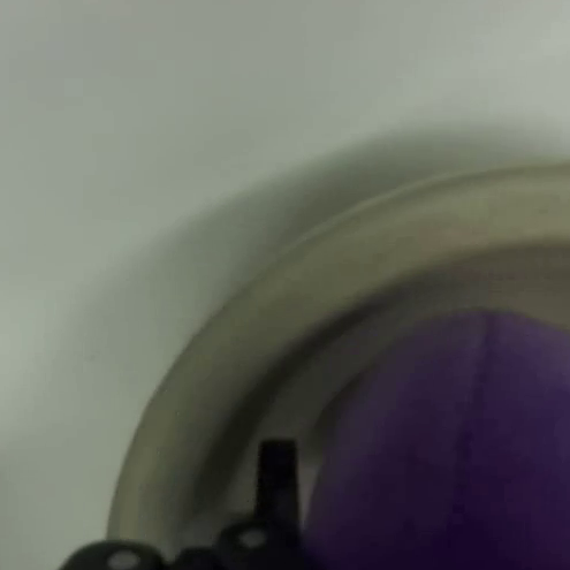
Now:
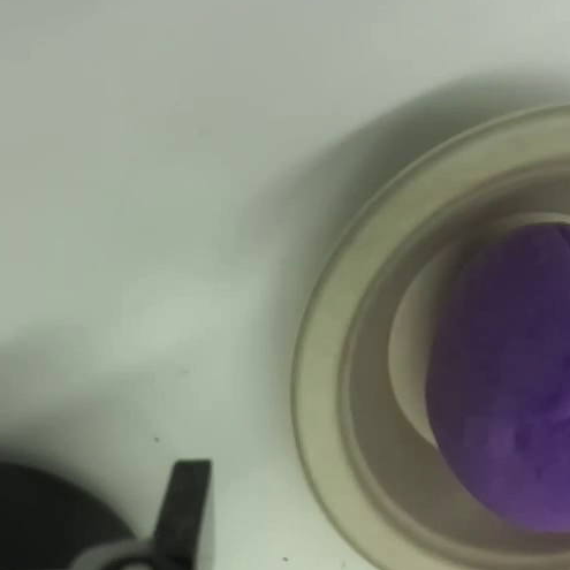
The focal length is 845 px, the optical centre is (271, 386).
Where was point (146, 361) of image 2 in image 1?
out of view
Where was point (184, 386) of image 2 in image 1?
out of view
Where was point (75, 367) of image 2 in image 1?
out of view
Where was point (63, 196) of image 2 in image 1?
out of view
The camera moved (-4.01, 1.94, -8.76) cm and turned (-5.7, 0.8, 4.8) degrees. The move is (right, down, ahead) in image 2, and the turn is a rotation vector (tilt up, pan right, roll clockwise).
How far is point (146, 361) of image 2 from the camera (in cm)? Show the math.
In image 1: out of view, so can't triangulate
Depth ~ 27.5 cm
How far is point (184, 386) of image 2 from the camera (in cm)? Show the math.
In image 1: out of view, so can't triangulate
Depth ~ 27.9 cm
